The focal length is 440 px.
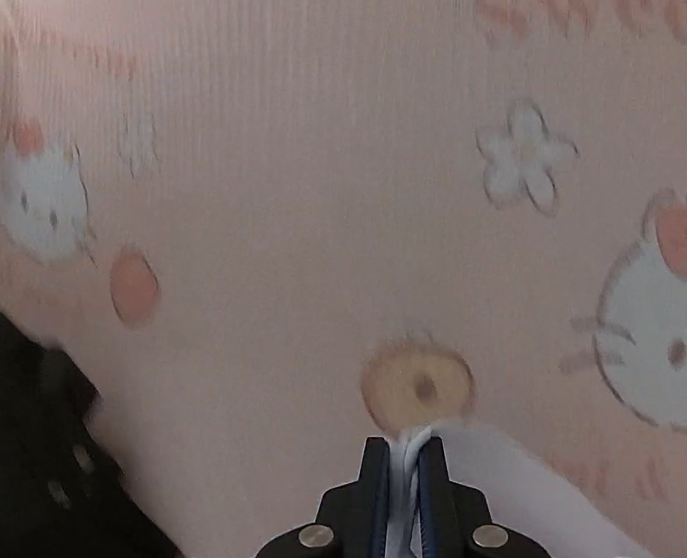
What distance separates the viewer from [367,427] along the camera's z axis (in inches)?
9.38

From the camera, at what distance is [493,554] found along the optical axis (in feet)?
0.197

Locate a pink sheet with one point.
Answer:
(301,140)

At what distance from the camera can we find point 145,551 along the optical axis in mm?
231

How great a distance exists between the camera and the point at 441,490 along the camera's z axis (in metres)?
0.084

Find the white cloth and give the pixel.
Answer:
(407, 467)

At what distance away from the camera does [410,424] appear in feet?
0.764

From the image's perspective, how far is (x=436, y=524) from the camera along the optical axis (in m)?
0.073
